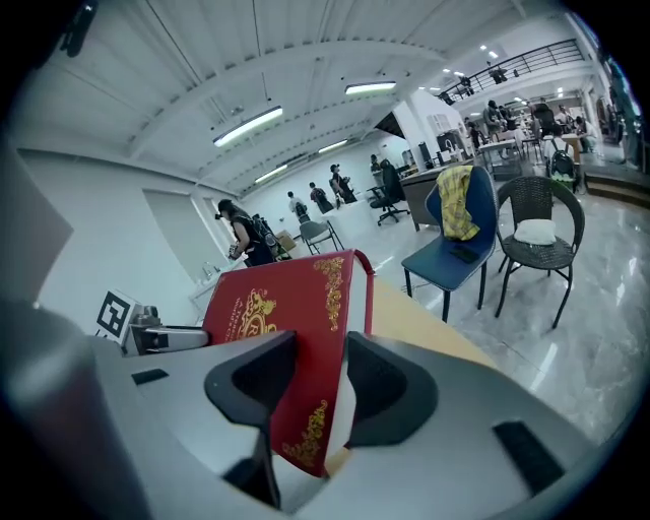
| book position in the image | (284, 315) |
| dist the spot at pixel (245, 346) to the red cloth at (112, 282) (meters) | red cloth not visible |
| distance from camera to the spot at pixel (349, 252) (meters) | 0.122 |
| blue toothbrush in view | no |
